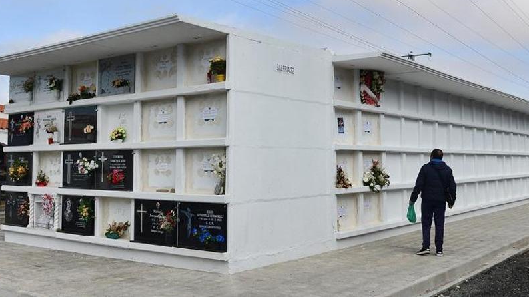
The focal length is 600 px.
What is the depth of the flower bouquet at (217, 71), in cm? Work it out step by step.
Endpoints: (216, 56), (216, 82)
Actual size ≈ 38.3 cm
Size in pixels = 82 − 56 = 26 px
Depth = focal length × actual size / size in pixels = 600 × 38.3 / 26 = 883.8 cm
